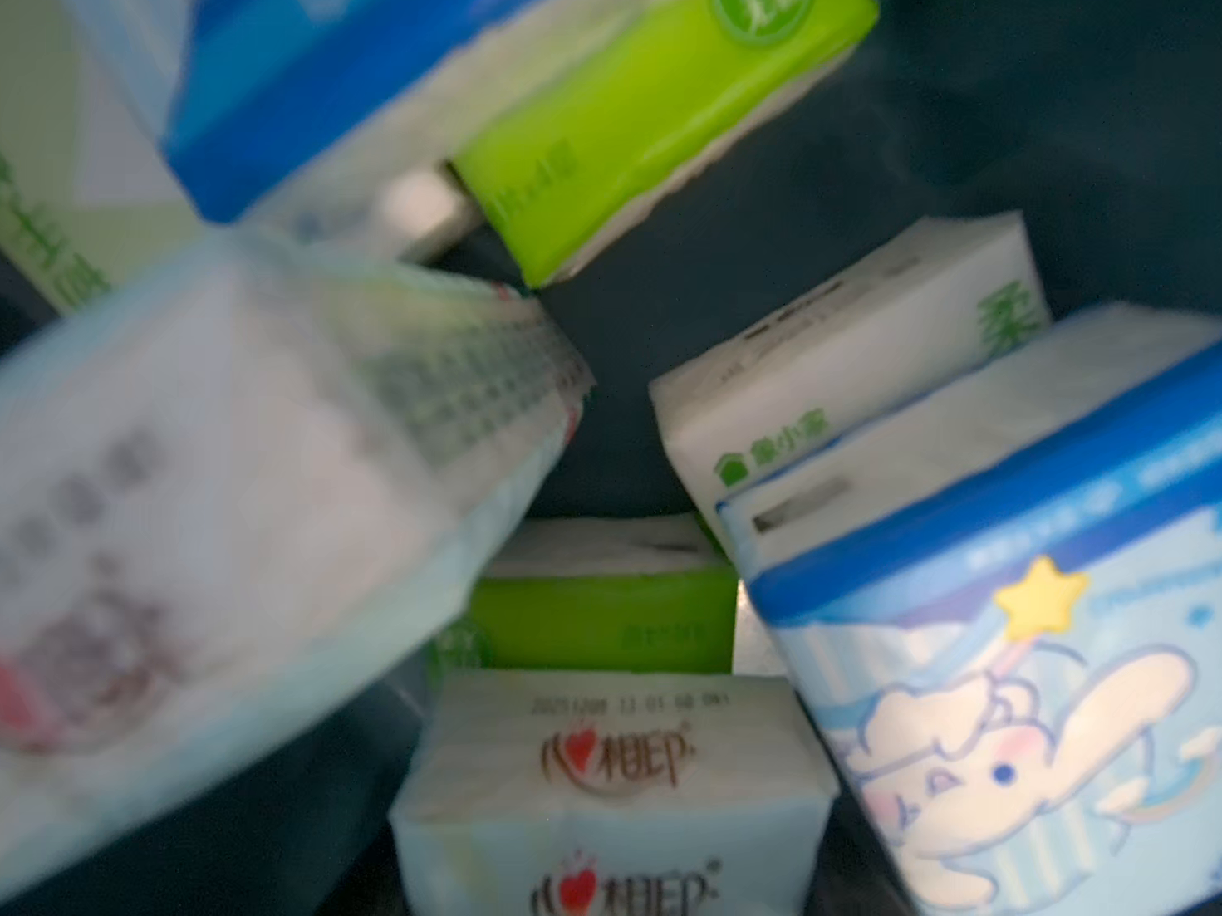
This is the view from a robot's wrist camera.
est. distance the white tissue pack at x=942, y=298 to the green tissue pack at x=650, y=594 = 58 millimetres
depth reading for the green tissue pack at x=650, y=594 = 88 millimetres
